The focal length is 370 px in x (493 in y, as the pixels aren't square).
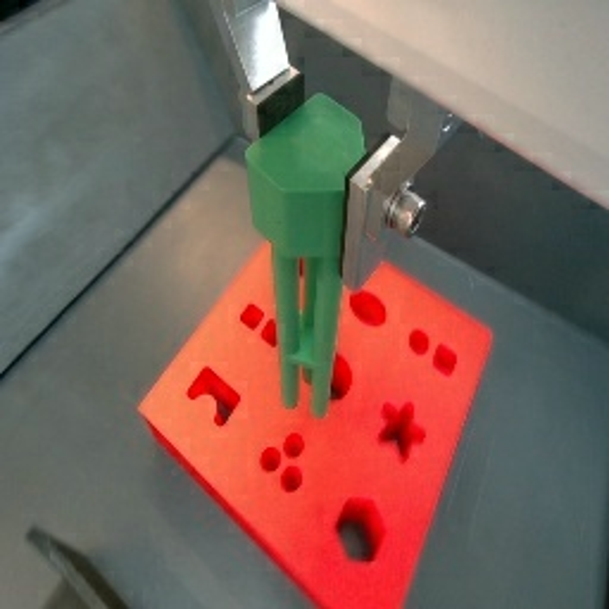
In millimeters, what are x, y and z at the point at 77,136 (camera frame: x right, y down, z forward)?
(-257, -147, 429)

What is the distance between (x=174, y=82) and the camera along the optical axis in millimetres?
506

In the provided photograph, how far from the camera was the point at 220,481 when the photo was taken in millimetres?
283

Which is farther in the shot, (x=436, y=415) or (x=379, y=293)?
(x=379, y=293)

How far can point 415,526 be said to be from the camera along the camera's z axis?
270 millimetres

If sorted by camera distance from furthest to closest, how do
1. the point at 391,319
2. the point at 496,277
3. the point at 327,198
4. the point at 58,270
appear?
the point at 496,277 > the point at 58,270 > the point at 391,319 > the point at 327,198

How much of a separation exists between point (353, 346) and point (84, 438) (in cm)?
26.0

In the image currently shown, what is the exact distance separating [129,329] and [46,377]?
0.282 feet

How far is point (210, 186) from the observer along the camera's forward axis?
508 millimetres

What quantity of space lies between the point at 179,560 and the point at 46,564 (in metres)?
0.108

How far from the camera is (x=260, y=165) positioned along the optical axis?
0.140 metres

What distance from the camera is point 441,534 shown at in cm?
31.4

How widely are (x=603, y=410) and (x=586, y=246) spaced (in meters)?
0.124

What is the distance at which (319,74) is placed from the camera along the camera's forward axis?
17.82 inches

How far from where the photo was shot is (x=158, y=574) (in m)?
0.298

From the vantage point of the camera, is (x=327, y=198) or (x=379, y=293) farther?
(x=379, y=293)

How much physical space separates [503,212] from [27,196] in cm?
51.6

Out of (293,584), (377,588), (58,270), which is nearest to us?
(377,588)

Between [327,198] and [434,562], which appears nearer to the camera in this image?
[327,198]

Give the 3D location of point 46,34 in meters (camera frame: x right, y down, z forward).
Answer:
(-0.285, -0.230, 0.417)

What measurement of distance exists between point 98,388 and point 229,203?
0.762 feet

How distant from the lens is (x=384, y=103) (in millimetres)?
423

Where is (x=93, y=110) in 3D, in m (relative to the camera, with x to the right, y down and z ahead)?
(-0.245, -0.175, 0.442)
